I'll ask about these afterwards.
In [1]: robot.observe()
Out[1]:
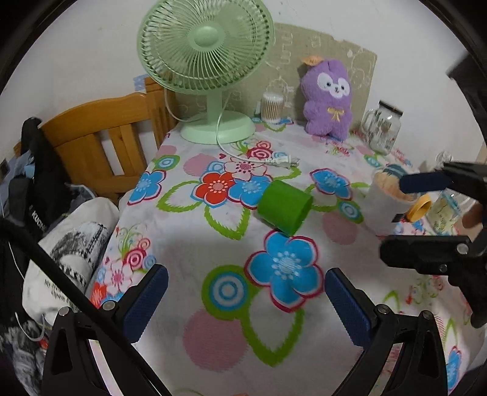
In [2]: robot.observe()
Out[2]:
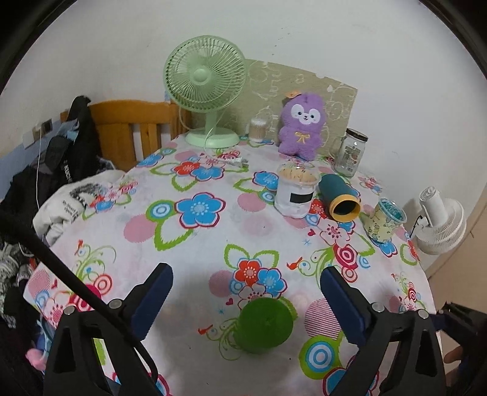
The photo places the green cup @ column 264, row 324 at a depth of 6 inches.
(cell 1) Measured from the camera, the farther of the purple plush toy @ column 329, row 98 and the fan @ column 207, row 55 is the purple plush toy.
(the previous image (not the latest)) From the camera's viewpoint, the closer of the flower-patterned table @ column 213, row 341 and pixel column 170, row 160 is the flower-patterned table @ column 213, row 341.
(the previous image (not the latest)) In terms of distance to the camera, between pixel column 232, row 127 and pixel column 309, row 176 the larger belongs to pixel column 232, row 127.
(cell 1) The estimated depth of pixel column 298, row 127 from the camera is 17 inches.
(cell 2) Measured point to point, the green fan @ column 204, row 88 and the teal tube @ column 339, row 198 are 15 inches apart.
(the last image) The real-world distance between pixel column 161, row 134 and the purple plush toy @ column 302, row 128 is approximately 22 inches.
